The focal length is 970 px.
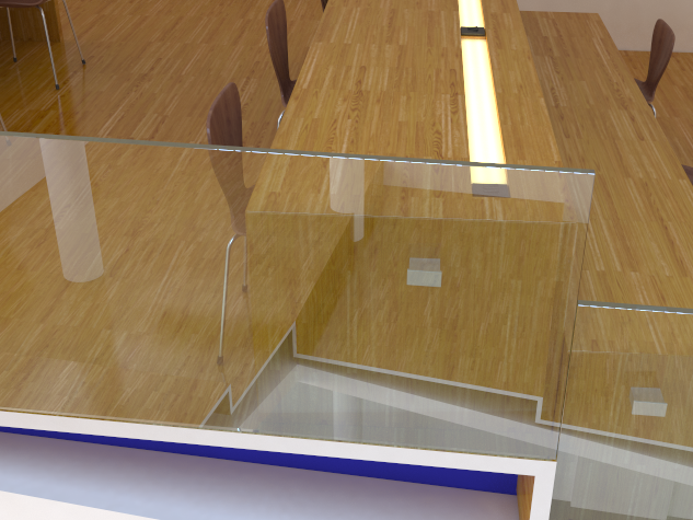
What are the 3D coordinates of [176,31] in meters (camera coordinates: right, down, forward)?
(-0.98, -1.32, 5.75)

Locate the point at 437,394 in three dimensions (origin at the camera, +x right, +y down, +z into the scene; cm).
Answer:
(22, 33, 233)

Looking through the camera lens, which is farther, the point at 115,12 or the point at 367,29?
the point at 115,12

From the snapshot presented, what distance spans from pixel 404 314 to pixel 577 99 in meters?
1.96

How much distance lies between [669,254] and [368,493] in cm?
110

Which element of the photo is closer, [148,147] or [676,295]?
[148,147]

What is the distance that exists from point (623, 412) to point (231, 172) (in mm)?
1072

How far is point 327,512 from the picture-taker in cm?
268

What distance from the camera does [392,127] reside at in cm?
270

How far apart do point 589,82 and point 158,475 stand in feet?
7.97

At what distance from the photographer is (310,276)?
7.32 feet

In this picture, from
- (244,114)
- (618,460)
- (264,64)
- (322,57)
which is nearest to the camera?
(618,460)

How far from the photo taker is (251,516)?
265cm

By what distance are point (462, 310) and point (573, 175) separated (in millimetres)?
407

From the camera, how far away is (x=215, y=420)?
2.48 metres

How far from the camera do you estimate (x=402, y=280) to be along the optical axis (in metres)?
2.20

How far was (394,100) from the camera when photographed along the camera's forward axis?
2.90m

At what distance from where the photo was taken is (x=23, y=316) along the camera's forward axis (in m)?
2.42

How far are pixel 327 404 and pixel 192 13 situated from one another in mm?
4242

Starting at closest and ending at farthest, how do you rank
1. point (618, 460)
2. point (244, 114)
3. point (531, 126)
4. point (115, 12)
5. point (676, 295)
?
1. point (618, 460)
2. point (676, 295)
3. point (531, 126)
4. point (244, 114)
5. point (115, 12)

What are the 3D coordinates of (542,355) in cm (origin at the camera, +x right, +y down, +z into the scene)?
(46, 22, 223)

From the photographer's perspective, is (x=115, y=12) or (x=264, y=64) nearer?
(x=264, y=64)

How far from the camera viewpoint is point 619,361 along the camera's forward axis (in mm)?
2207
